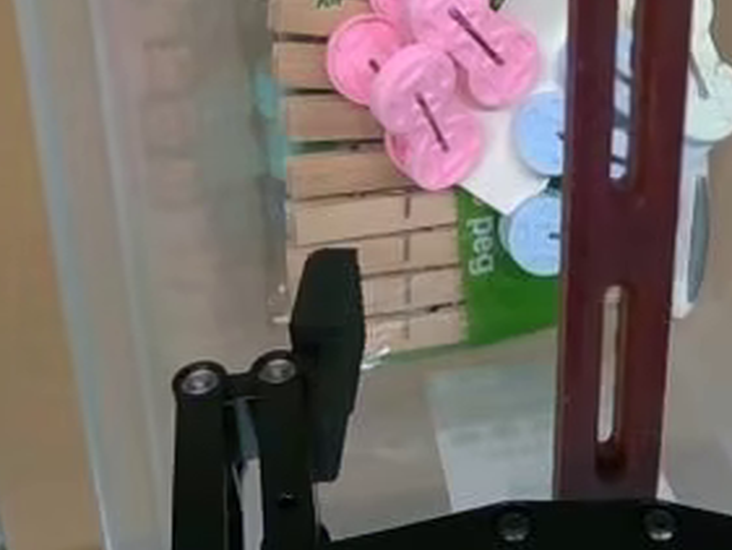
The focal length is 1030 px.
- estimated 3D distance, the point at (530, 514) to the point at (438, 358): 21.4 centimetres.
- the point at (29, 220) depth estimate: 35.4 centimetres.
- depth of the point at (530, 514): 12.5 centimetres.
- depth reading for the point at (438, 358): 33.9 centimetres.
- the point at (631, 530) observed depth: 12.1 centimetres.
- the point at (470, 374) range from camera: 33.6 centimetres.
